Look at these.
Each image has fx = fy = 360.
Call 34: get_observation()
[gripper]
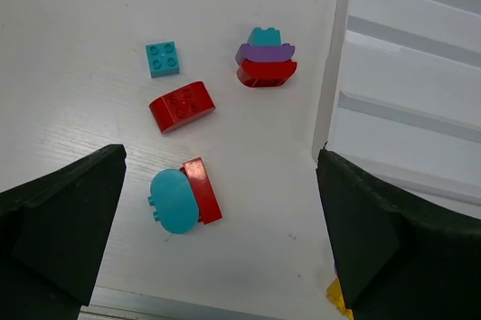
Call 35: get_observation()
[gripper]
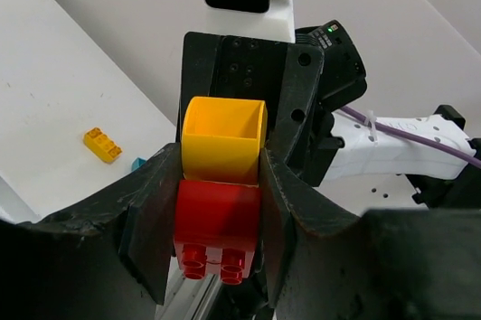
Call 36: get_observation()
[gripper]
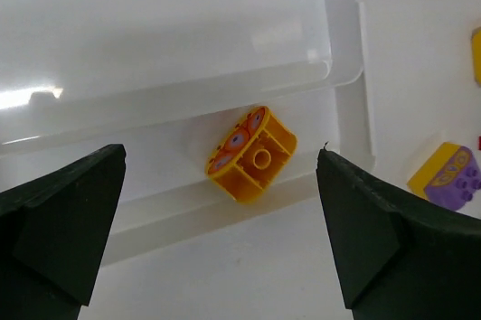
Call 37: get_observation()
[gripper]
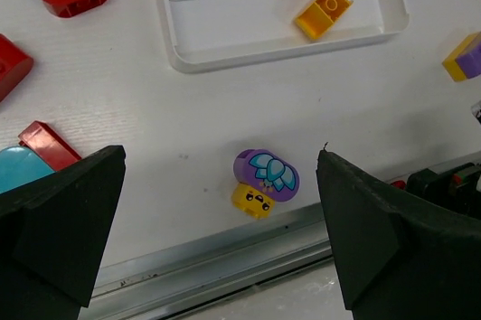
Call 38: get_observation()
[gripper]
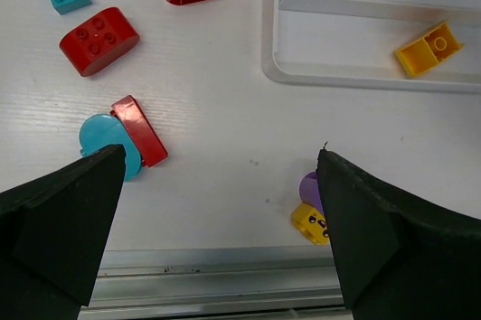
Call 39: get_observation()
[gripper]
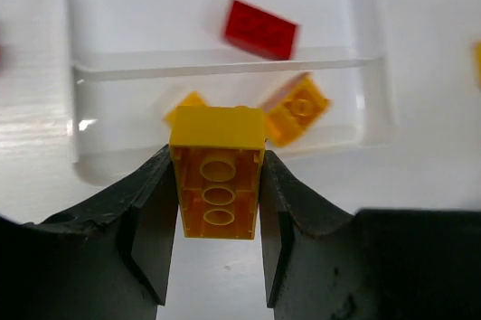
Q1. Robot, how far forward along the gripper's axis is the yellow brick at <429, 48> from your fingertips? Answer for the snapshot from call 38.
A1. Around 18.7cm

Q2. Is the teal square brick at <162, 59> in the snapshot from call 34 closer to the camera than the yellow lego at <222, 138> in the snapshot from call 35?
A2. Nope

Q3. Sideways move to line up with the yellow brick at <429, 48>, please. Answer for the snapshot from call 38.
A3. Right: 19.4cm

